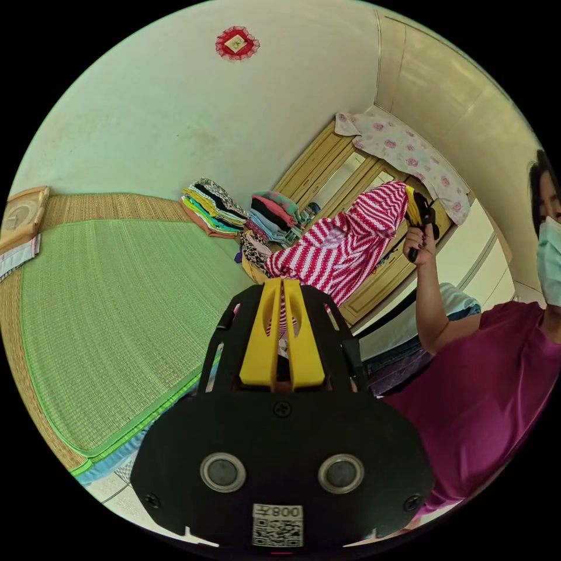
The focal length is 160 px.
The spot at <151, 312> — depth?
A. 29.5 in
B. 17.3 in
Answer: B
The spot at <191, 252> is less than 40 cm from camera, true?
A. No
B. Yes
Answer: A
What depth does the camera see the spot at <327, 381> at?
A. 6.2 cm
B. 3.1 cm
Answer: A
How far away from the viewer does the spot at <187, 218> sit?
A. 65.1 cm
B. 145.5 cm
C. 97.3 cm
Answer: C
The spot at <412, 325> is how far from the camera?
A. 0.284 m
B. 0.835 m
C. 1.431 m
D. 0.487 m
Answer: B
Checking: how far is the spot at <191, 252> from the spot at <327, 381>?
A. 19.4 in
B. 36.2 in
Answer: B
